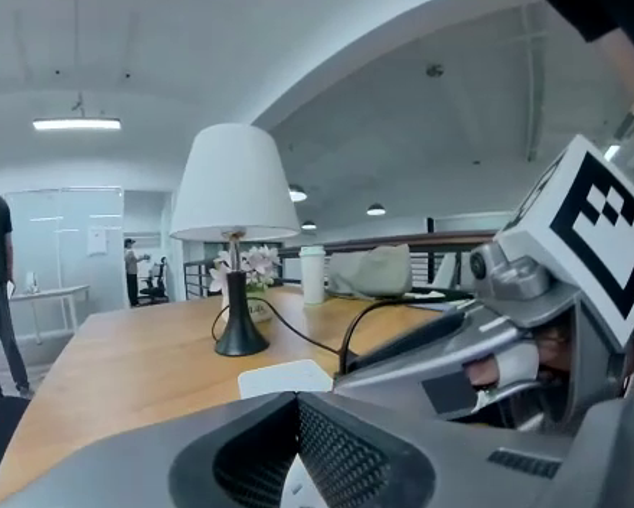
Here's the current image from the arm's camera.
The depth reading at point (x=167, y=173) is 3541 millimeters.
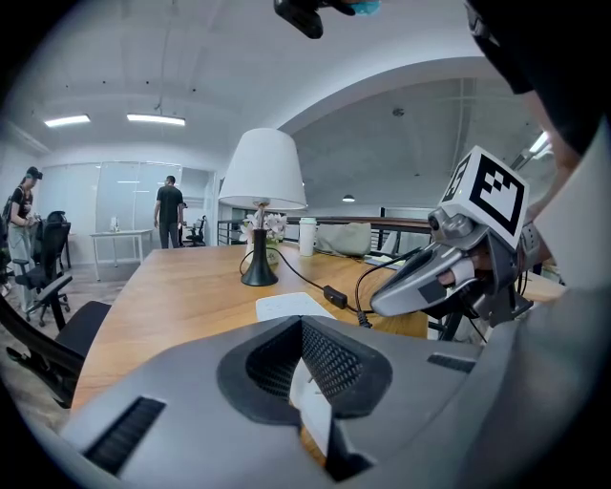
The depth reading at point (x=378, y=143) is 2676 millimeters.
